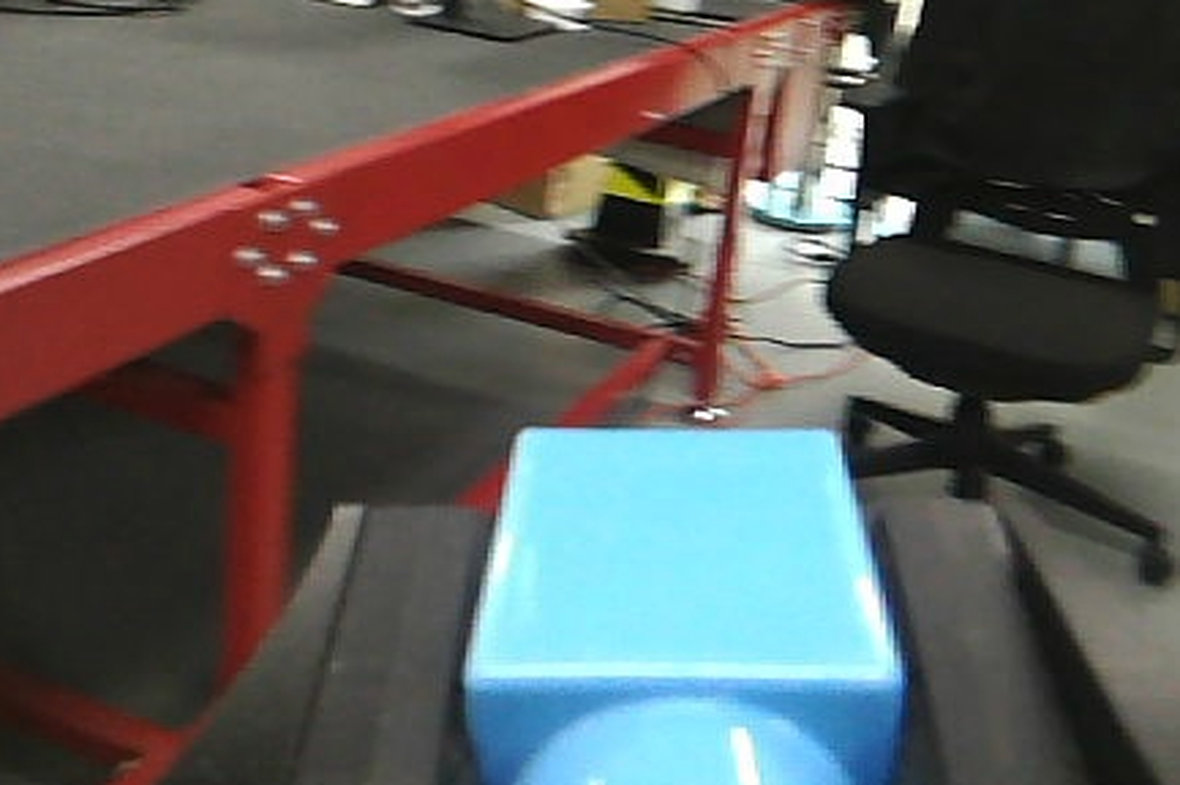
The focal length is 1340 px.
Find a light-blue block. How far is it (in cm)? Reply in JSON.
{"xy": [688, 674], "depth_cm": 8.8}
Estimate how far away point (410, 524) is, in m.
0.104
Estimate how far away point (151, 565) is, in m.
2.030
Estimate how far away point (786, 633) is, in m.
0.092
